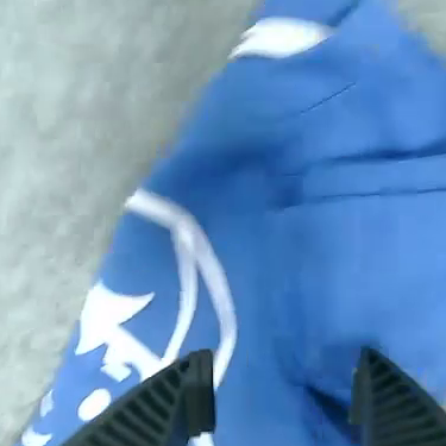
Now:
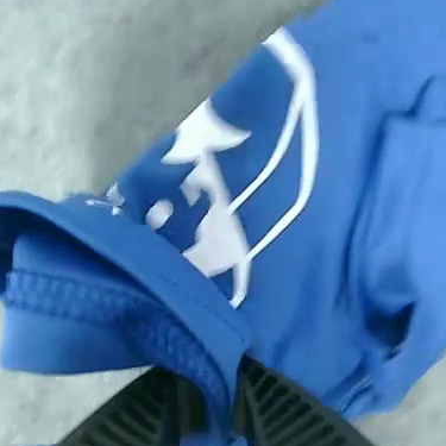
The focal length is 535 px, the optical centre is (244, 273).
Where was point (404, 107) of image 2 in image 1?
[288, 211]
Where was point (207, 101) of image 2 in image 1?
[99, 282]
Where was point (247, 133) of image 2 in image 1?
[150, 295]
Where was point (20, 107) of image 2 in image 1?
out of view
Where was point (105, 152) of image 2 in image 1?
[33, 366]
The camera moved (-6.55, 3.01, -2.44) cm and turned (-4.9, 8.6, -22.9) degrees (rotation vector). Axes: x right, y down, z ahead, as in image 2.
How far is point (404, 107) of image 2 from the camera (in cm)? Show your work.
In image 1: (288, 211)
Lens distortion: small
With the camera's turn undone = (288, 211) rotated by (4.9, -8.6, 22.9) degrees = (240, 172)
Disparity in x = 240 - 404 = -164 px
Pixels from centre = 240 - 244 = -4 px
Depth = (focal length · move right - pixels from centre · move ahead) / disparity = (535 · (-6.55) - (-4) · (-2.44)) / (-164) = (-3504.25 - 9.76) / (-164) = -3514.01 / (-164) = 21.4 cm
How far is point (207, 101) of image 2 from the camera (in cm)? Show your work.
In image 1: (99, 282)
Lens distortion: small
With the camera's turn undone = (99, 282) rotated by (4.9, -8.6, 22.9) degrees = (27, 159)
Disparity in x = 27 - 207 = -180 px
Pixels from centre = 27 - 244 = -217 px
Depth = (focal length · move right - pixels from centre · move ahead) / disparity = (535 · (-6.55) - (-217) · (-2.44)) / (-180) = (-3504.25 - 529.48) / (-180) = -4033.73 / (-180) = 22.4 cm
